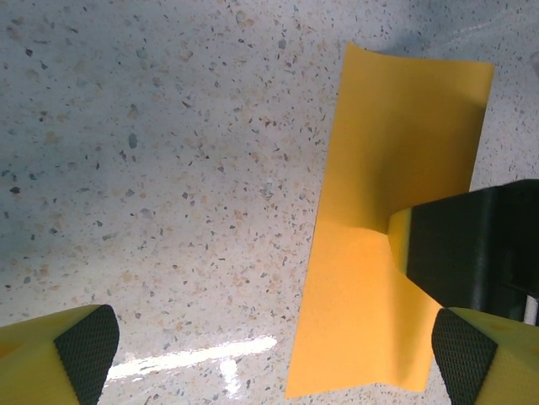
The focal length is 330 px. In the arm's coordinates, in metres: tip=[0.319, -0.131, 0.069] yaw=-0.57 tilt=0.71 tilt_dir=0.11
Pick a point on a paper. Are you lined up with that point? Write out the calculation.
Paper: pixel (408, 114)
Where the gripper would land if it went straight down: (198, 275)
Gap right in the picture ~ 0.132 m
Gap up in the picture ~ 0.083 m
Picture right, in the arm's axes = (cos(yaw), sin(yaw)) = (cos(-0.57), sin(-0.57)) = (0.842, -0.540)
Picture up, in the arm's axes = (-sin(yaw), cos(yaw)) = (0.540, 0.842)
Move = gap right * picture right + gap up * picture up = 0.132 * (0.842, -0.540) + 0.083 * (0.540, 0.842) = (0.156, -0.001) m
New position = tip + move = (0.319, -0.131) + (0.156, -0.001) = (0.475, -0.132) m
Distance to move = sqrt(0.156**2 + (-0.001)**2) = 0.156 m
Lined up (within 0.02 m)? 0.156 >= 0.02, so no
